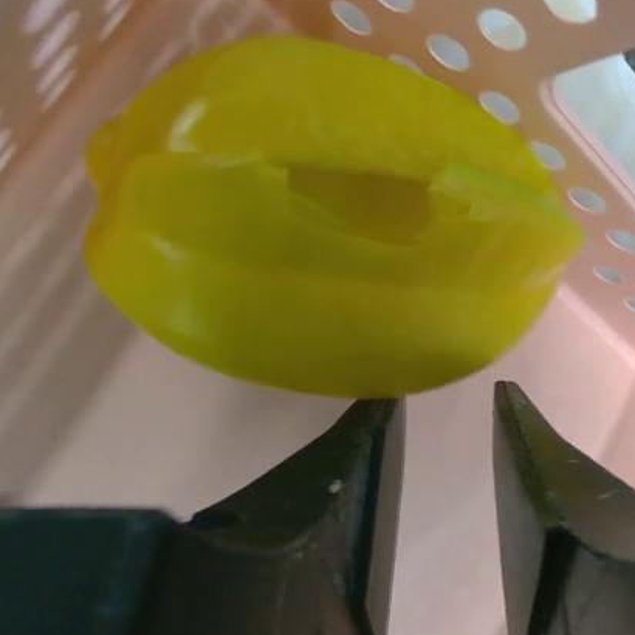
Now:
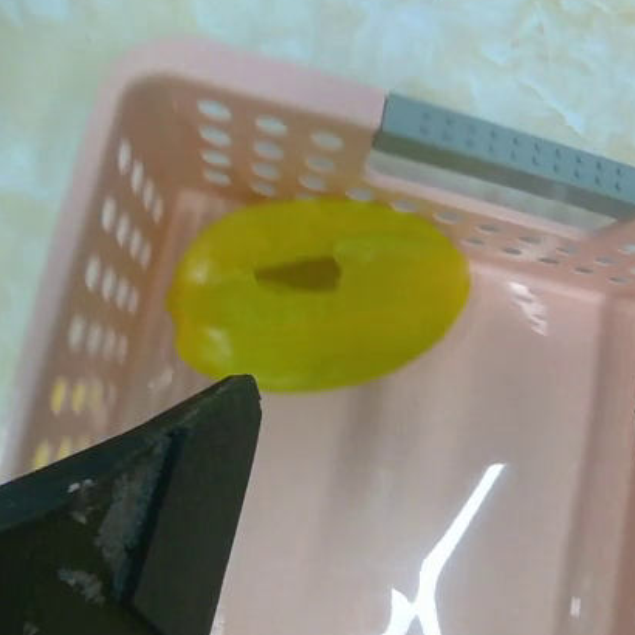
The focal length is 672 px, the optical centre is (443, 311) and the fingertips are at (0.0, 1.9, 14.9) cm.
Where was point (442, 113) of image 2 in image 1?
out of view
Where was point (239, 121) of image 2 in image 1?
out of view
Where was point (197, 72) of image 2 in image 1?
out of view
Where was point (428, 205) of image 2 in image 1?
[587, 172]
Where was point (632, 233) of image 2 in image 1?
out of view
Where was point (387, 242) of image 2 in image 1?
[519, 200]
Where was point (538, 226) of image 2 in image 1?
out of view
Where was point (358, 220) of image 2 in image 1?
[487, 147]
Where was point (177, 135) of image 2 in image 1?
out of view
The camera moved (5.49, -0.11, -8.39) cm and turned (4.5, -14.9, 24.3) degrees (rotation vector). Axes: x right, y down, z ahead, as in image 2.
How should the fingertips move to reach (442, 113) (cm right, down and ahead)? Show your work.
Match in image 1: out of view, so can't triangulate
Depth by eye ≈ 17.4 cm
Right of the camera = (x - centre x) * depth / focal length = (442 - 443) * 17.4 / 672 = 0.0 cm
Down from the camera = (y - centre y) * depth / focal length = (113 - 311) * 17.4 / 672 = -5.1 cm
From the fingertips = (right, down, depth) - fingertips = (0.0, -5.1, 17.4) - (0.0, 1.9, 14.9) = (0.0, -7.0, 2.5) cm
Between the fingers? no
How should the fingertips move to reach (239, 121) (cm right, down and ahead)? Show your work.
Match in image 1: out of view, so can't triangulate
Depth by eye ≈ 17.4 cm
Right of the camera = (x - centre x) * depth / focal length = (239 - 443) * 17.4 / 672 = -5.3 cm
Down from the camera = (y - centre y) * depth / focal length = (121 - 311) * 17.4 / 672 = -4.9 cm
From the fingertips = (right, down, depth) - fingertips = (-5.3, -4.9, 17.4) - (0.0, 1.9, 14.9) = (-5.3, -6.8, 2.5) cm
Between the fingers? no
